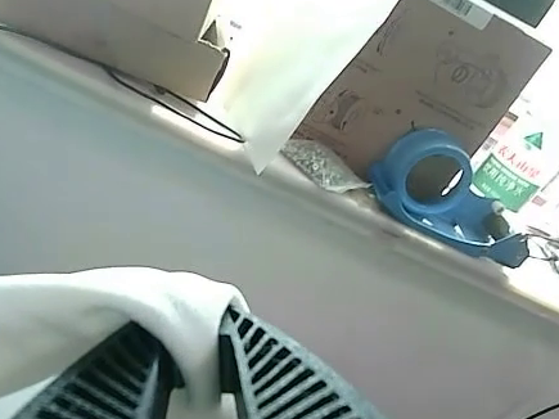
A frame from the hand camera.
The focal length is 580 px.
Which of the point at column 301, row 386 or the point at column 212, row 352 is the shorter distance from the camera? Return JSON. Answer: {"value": "point at column 301, row 386"}
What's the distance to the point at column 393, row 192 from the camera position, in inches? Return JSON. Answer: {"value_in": 23.7}
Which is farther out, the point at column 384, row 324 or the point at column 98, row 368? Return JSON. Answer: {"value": "point at column 384, row 324"}
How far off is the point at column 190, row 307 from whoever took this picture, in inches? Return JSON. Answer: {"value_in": 4.8}
